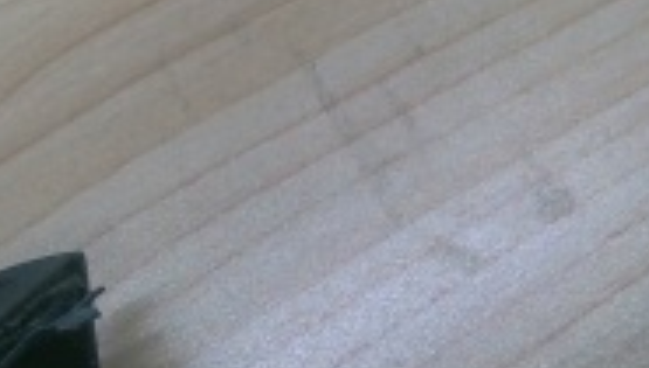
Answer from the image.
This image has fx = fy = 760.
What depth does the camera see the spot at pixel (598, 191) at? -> 10.8 cm
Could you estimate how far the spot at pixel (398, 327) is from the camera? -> 10.3 cm
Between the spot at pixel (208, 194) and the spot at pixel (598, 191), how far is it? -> 5.7 cm
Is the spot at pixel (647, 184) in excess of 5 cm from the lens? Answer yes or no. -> yes
